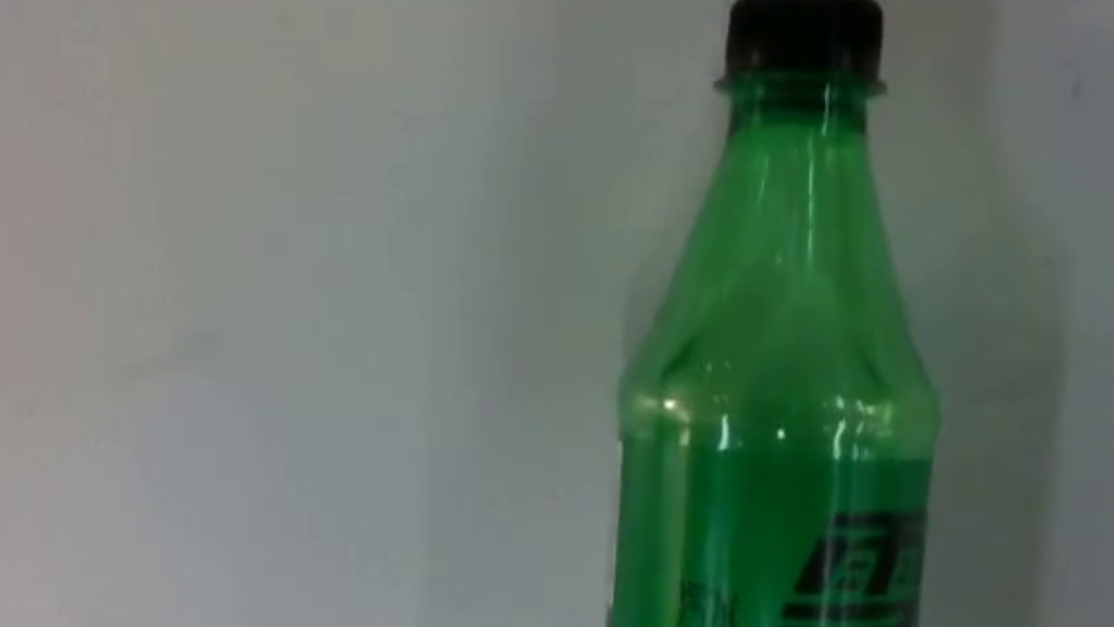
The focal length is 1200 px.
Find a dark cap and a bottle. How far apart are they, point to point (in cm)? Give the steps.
Dark cap: pixel (794, 28), depth ≈ 22.2 cm
Bottle: pixel (780, 400), depth ≈ 21.7 cm
Gap in the image plane ≈ 6.8 cm
Depth gap = 22.2 - 21.7 = 0.5 cm
Total distance = √(gap in the image plane² + depth gap²) = √(6.8² + 0.5²) = 6.8 cm
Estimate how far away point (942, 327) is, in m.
0.263
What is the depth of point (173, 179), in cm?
28.7
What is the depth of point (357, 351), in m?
0.284
